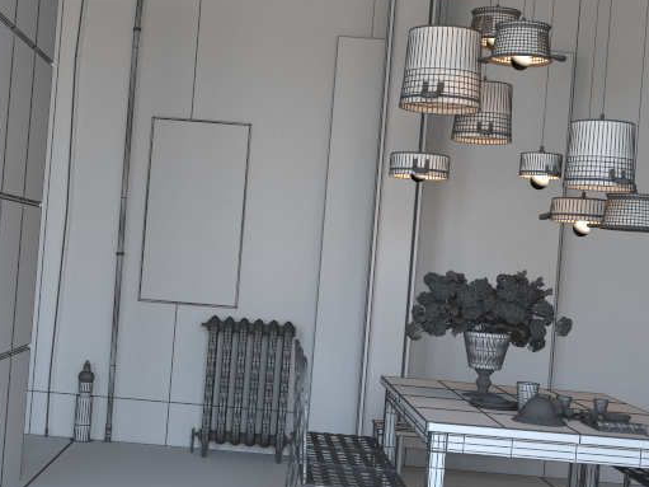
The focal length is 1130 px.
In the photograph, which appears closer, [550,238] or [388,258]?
[388,258]

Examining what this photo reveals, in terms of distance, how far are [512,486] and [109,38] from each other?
4.21 meters

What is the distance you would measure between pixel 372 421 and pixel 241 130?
245 cm

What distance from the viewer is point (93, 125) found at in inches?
317

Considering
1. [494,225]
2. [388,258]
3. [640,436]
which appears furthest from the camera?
[494,225]

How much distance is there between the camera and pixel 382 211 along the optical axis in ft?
24.7

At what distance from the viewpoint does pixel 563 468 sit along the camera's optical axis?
8.20 meters

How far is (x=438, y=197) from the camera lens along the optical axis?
8.01m

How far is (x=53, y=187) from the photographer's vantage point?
8.03 m

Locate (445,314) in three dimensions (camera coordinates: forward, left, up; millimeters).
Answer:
(5685, -598, -355)

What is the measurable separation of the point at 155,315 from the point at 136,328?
0.17 metres

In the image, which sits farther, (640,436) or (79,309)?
(79,309)

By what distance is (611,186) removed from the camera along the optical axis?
5.02 metres

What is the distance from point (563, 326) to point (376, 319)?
2.21 metres

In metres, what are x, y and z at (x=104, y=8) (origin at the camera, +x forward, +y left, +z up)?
(8.06, 1.59, 1.70)

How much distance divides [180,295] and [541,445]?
12.8ft

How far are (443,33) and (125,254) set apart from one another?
335 centimetres

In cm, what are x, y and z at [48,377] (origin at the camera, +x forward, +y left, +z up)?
(801, 199, -96)

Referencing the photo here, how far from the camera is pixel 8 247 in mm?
5668

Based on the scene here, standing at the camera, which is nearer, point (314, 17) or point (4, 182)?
point (4, 182)

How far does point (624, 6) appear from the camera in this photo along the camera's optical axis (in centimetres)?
827

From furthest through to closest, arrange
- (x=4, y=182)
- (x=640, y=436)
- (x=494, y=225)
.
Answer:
(x=494, y=225)
(x=4, y=182)
(x=640, y=436)

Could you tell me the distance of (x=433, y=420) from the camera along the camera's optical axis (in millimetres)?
4661
